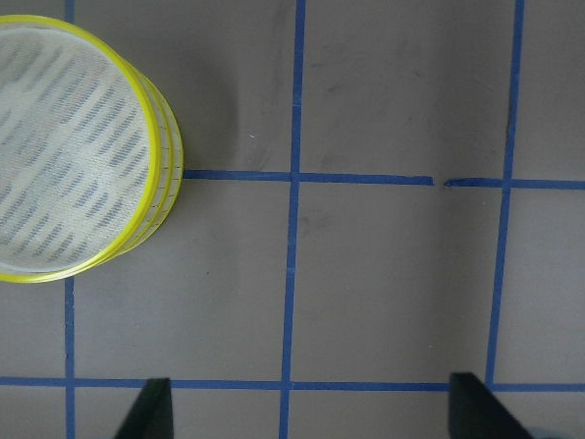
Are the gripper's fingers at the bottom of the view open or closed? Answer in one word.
Open
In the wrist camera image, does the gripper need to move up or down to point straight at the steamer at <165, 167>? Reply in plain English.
In my own camera frame, to point at the steamer at <165, 167> I have to go up.
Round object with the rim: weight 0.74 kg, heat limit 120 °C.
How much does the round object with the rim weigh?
0.74 kg
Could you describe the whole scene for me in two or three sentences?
A dark grey-brown surface is marked with a grid of blue lines. A round object with a yellow rim and a pale, slotted-looking face sits at the upper left, partly cut off by the edge of the photo. Two dark gripper fingers show along the bottom edge, and a bit of something pale peeks in at the lower right corner.
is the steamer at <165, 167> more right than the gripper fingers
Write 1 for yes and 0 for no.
0
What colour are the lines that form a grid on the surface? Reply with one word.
Blue
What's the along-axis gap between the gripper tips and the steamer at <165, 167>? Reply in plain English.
The axial distance from the jaws to the steamer at <165, 167> is 25.0 cm.
